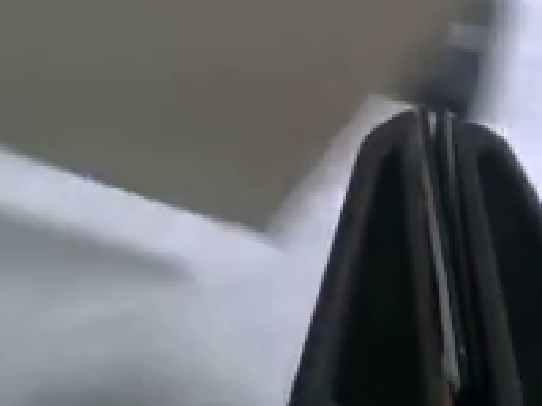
[request] Judging from the image, how far is the surface at (110, 222) from the surface at (232, 183) in meters? Just the number.
[reply] 0.216
[request] Work out how far the surface at (401, 20) is from the camera's viewpoint. [meters] Just the number.
[reply] 0.497
[request] Going by depth from the camera, is the surface at (194, 393) the nearer one relative to the surface at (232, 183)? (Y/N)
[reply] N
